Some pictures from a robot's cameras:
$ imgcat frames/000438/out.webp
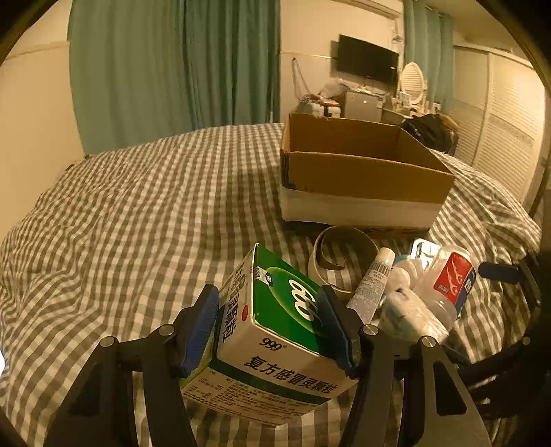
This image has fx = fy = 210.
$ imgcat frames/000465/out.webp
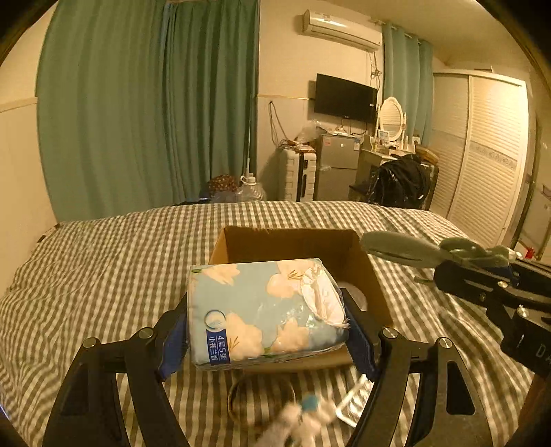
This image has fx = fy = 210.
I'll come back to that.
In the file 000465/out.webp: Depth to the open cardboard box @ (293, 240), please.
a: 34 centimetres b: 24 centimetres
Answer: a
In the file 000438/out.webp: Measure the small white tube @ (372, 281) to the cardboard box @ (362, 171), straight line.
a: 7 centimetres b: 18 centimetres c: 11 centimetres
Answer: c
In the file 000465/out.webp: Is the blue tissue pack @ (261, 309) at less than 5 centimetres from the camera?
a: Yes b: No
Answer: b
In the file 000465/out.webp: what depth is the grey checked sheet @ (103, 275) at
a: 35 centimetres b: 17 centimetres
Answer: a
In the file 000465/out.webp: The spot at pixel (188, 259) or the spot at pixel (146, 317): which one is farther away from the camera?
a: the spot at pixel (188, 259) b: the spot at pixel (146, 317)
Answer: a
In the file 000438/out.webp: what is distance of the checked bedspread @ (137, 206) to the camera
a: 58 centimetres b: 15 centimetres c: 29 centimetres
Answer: c
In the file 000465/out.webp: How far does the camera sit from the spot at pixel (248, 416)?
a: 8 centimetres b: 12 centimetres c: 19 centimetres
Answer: c
